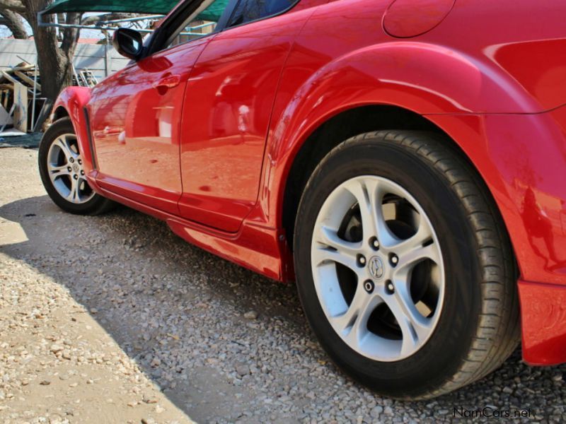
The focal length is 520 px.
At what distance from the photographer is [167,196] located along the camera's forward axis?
286 cm

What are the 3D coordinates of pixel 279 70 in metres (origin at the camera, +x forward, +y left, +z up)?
(2.05, 0.01, 0.56)

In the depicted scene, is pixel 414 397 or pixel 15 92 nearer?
pixel 414 397

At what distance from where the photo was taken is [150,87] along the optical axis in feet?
9.59

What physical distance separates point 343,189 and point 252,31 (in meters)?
0.92

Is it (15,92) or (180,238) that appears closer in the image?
(180,238)

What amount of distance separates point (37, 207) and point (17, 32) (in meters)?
19.9

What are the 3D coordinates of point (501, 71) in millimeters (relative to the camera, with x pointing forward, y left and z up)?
(1385, -589, 379)

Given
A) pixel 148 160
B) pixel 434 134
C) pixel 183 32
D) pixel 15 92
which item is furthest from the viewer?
pixel 15 92

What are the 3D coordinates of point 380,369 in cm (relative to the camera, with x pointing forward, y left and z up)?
(174, -33, -53)

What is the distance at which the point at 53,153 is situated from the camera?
4.38 metres

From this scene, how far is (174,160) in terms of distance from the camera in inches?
107

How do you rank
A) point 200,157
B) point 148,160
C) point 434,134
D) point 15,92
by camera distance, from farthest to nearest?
point 15,92 → point 148,160 → point 200,157 → point 434,134

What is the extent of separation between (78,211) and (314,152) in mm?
2832

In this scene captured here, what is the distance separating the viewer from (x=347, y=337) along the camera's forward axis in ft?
6.06

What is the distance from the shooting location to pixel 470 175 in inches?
59.2

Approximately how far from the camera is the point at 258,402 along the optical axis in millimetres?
1857

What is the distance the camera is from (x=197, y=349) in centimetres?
221

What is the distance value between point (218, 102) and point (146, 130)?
76 cm

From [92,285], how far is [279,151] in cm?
150

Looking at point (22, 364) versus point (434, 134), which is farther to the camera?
point (22, 364)

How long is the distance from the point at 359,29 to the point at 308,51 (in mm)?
233

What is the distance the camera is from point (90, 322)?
8.02 feet
